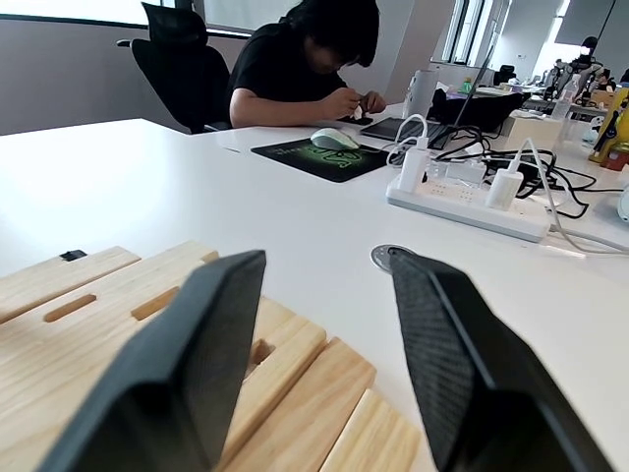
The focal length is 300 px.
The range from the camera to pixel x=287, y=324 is 7.9 inches.
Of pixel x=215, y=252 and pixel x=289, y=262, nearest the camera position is pixel x=215, y=252.
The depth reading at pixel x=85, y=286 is 8.6 inches.
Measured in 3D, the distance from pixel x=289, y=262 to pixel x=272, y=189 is 7.9 inches.
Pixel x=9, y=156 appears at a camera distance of 18.8 inches.
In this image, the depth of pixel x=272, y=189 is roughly 18.6 inches.
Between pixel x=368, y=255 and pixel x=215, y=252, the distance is 6.3 inches.
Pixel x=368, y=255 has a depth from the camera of 13.1 inches.
